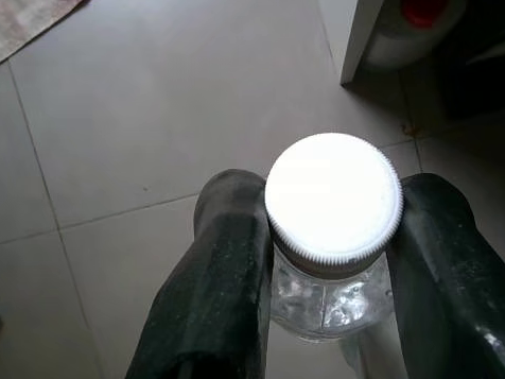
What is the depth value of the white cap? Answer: Around 8.5 cm.
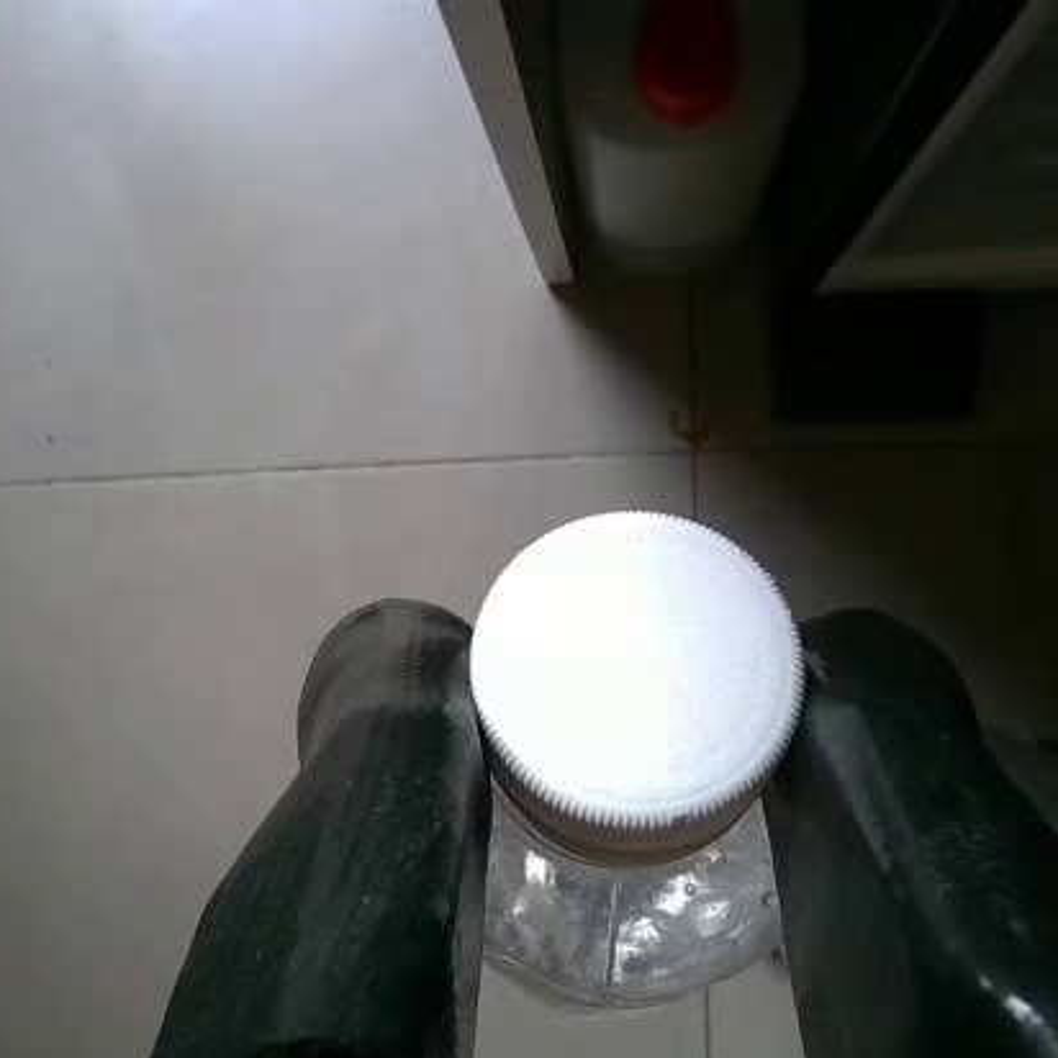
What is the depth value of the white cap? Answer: Around 8.3 cm.
